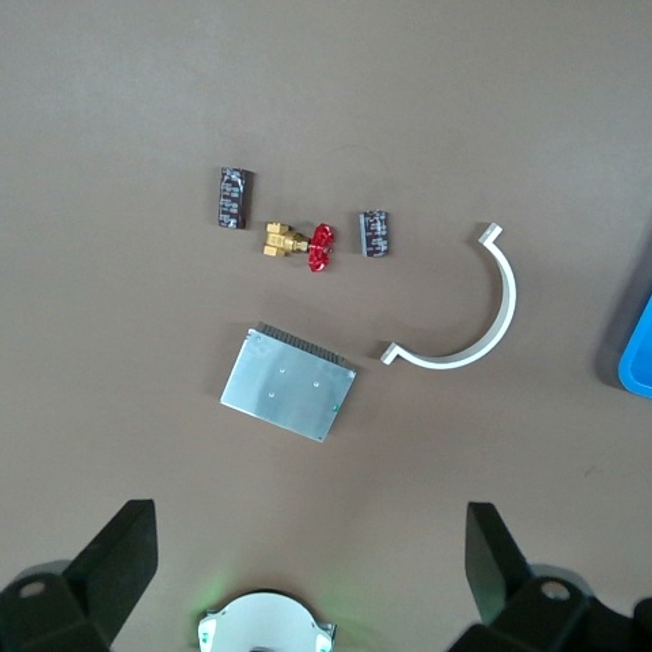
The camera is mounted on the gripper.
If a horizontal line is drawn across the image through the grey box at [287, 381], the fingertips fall below it.
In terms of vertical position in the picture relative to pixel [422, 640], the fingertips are further up.
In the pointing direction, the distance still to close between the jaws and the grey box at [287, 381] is 43.6 centimetres.
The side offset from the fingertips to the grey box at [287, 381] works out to 5.5 centimetres to the left.
